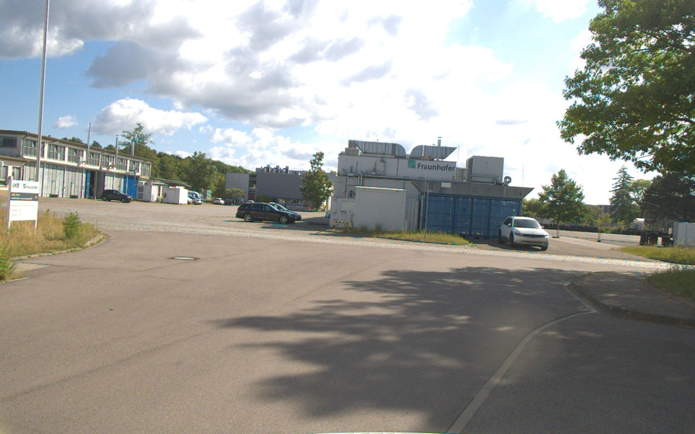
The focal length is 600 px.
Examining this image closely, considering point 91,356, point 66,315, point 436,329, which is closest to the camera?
point 91,356

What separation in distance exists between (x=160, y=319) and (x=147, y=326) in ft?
1.69

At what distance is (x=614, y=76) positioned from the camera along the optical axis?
18.5 meters

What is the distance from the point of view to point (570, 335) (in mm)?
7776

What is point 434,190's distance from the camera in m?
36.8

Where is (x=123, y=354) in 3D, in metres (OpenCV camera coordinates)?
(-2.08, 1.22, 5.57)

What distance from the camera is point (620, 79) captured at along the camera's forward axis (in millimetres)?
20328

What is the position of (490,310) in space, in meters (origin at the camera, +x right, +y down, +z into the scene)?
(2.21, 1.38, 9.20)

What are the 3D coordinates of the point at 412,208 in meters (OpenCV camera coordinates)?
(4.26, -0.54, 39.25)

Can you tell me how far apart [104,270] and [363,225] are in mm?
24833

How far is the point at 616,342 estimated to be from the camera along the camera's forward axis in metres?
7.44

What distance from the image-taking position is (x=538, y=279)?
14153 mm

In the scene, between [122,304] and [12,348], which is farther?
[122,304]

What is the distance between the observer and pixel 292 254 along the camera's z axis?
640 inches

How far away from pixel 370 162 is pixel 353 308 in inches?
1380

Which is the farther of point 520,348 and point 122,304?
point 122,304

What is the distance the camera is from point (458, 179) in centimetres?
4283

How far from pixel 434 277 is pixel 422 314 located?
14.4 ft

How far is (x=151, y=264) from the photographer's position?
1227 cm

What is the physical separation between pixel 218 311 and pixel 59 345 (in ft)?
7.65

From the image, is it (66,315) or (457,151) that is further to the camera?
(457,151)

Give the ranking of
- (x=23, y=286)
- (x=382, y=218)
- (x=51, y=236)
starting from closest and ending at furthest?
1. (x=23, y=286)
2. (x=51, y=236)
3. (x=382, y=218)

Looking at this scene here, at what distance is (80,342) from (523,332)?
5312 millimetres
